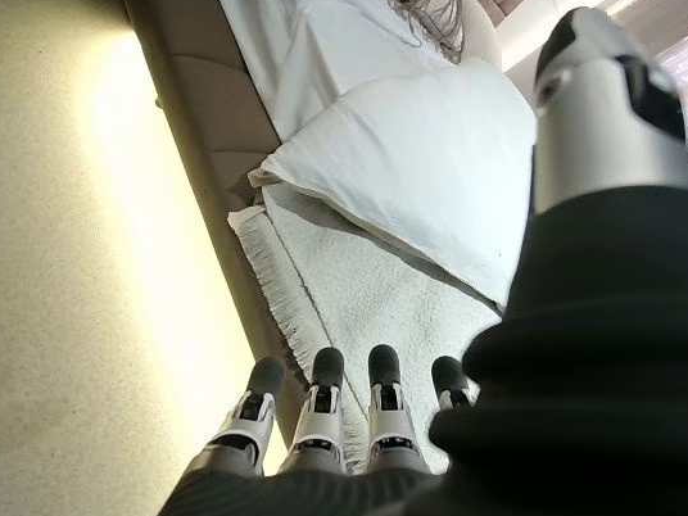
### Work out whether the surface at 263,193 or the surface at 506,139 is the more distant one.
The surface at 506,139

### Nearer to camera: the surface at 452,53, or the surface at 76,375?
The surface at 76,375

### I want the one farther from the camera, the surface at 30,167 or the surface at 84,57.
The surface at 84,57

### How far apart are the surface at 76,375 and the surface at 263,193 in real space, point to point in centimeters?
~39.4 cm

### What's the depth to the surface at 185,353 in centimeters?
~72.3 cm

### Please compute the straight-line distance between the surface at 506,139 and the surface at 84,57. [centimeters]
~89.8 cm

